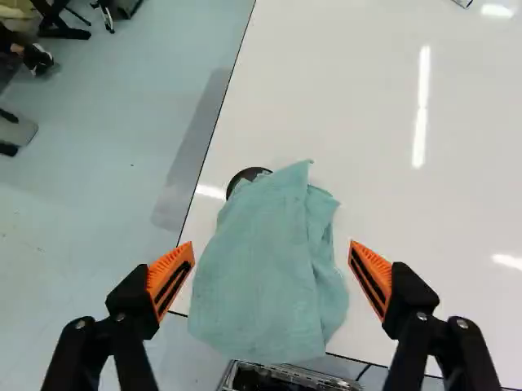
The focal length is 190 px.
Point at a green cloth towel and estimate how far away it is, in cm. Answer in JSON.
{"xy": [269, 303], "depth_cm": 22.2}
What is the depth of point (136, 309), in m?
0.11
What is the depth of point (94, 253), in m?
1.08
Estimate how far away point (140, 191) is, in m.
1.16
